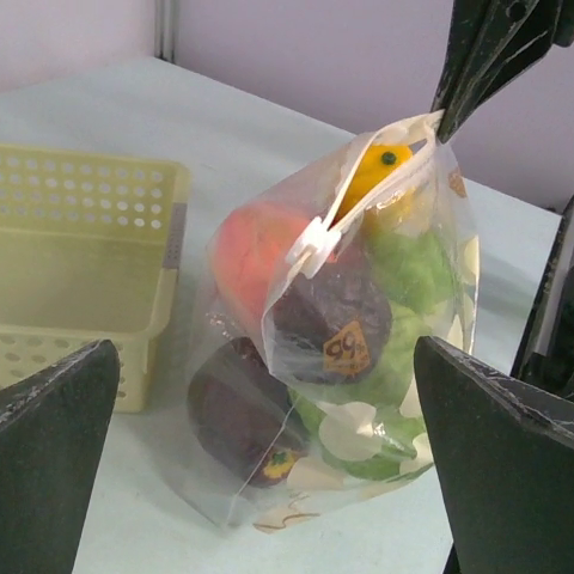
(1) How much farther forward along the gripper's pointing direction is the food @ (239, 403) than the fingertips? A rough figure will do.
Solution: 4cm
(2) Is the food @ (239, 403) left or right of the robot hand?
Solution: left
